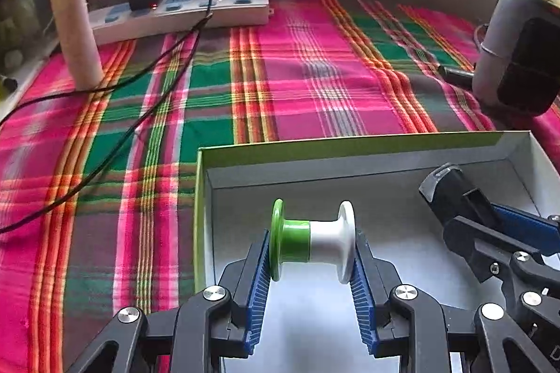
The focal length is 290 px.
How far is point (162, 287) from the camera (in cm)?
12.3
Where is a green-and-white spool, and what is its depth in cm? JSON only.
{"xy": [294, 239], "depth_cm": 10.4}
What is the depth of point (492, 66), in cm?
22.1
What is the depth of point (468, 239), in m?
0.123
